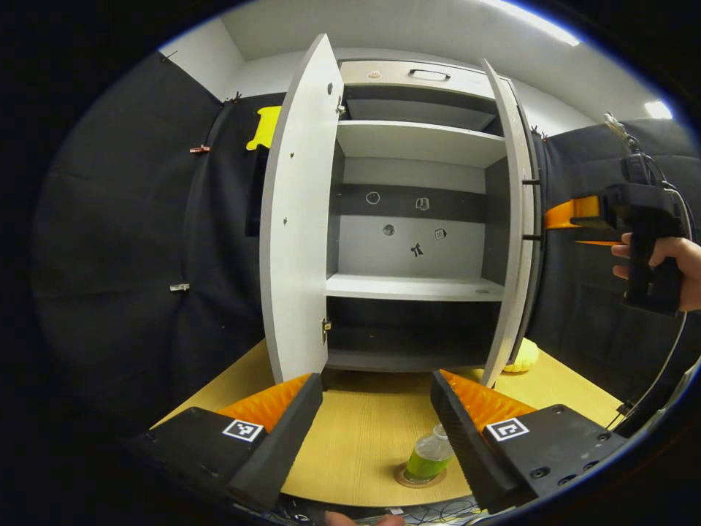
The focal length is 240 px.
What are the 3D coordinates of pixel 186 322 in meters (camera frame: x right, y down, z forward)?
(-0.739, 0.289, 0.820)

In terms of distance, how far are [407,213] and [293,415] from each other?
723 millimetres

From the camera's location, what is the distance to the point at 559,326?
0.746 m

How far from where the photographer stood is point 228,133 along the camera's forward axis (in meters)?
0.867

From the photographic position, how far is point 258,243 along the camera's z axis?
93.1 cm

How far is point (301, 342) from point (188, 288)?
804mm

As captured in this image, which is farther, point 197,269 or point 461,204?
point 197,269

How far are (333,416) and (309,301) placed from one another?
1.093ft

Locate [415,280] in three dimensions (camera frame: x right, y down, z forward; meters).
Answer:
(0.186, 0.056, 0.645)

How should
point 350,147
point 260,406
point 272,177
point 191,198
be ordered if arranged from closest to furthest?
1. point 260,406
2. point 272,177
3. point 350,147
4. point 191,198

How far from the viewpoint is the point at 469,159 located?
2.015ft

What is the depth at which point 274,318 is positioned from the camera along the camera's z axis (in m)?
0.248

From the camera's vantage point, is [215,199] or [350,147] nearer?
[350,147]

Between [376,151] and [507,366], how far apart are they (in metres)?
0.864

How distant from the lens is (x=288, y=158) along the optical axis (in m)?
0.255

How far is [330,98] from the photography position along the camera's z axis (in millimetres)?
371

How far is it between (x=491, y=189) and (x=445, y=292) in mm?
457

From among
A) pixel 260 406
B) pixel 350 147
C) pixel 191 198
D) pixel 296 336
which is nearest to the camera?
pixel 260 406

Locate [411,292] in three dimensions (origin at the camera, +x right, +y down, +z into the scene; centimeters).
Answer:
(13.2, 7.3, 49.1)

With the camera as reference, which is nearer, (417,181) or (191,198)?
(417,181)

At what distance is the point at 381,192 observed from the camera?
0.729 meters

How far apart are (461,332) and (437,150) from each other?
2.146 feet

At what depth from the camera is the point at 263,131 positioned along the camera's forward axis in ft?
2.971
